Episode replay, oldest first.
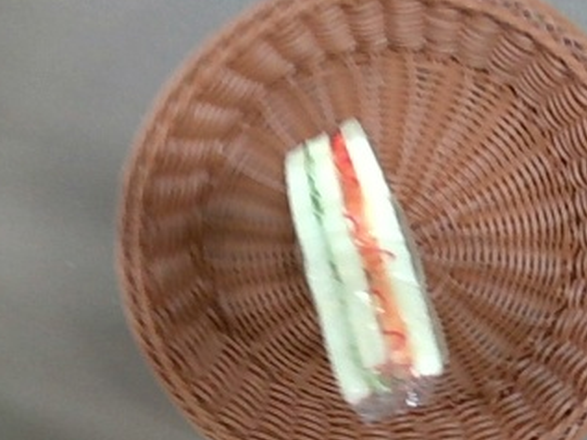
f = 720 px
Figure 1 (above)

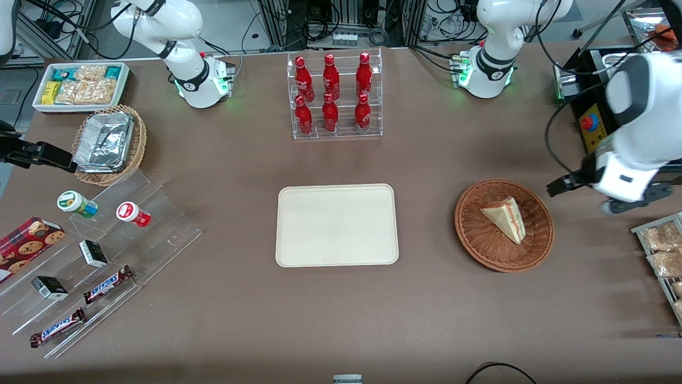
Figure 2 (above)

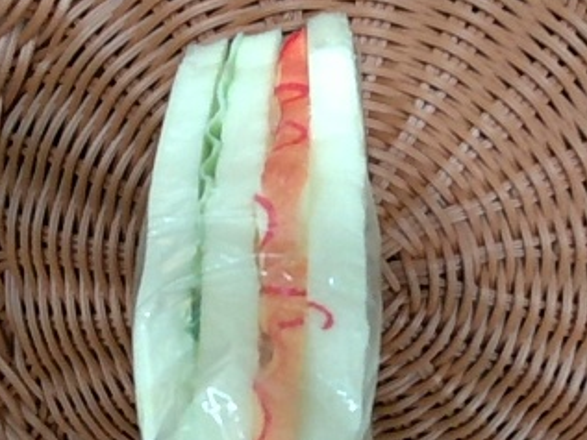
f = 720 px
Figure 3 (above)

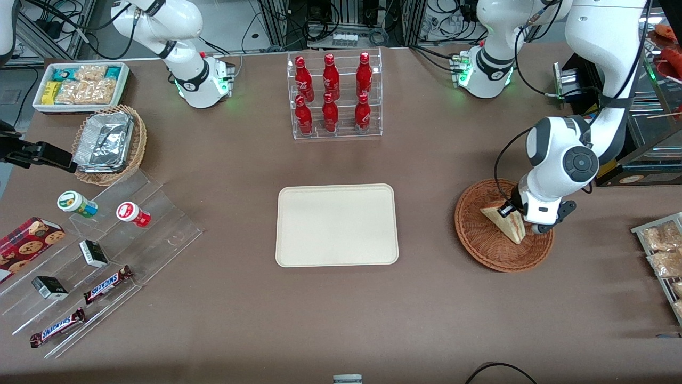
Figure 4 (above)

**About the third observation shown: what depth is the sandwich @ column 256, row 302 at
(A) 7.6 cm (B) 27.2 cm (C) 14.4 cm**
C

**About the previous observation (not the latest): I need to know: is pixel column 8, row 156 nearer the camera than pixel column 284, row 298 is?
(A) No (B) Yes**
A

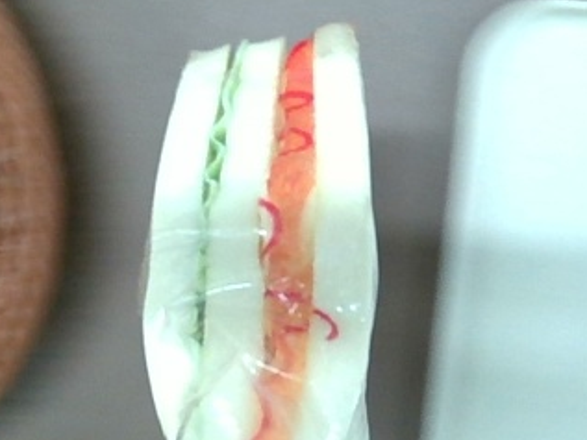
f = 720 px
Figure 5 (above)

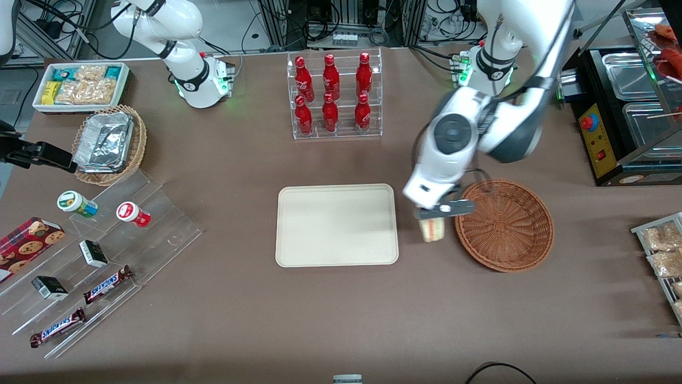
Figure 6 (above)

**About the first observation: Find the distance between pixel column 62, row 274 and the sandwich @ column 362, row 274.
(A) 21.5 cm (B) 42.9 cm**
A

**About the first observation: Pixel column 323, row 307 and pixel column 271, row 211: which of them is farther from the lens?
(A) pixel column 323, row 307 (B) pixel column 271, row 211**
B

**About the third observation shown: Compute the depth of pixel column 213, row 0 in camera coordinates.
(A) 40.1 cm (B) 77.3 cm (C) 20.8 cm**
C

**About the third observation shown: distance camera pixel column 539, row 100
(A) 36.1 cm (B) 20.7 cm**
B

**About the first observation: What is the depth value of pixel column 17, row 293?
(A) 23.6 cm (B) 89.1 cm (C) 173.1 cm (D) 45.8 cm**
D

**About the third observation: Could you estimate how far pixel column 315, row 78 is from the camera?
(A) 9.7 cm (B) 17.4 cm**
B

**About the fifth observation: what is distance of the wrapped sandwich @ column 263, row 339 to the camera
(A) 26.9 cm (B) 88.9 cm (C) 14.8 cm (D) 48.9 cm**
C

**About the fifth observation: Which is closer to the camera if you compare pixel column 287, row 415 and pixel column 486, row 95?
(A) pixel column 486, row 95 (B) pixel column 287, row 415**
B

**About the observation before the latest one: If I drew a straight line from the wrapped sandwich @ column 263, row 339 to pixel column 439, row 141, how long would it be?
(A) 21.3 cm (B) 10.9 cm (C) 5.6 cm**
A

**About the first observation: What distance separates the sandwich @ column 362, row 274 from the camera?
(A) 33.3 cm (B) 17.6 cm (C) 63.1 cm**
A

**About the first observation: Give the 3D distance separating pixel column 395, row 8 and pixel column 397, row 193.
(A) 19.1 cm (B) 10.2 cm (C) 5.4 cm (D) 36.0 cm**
B

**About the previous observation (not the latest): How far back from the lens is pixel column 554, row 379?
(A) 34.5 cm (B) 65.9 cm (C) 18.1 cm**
A

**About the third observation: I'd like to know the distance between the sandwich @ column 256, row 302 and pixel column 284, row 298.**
0.6 cm

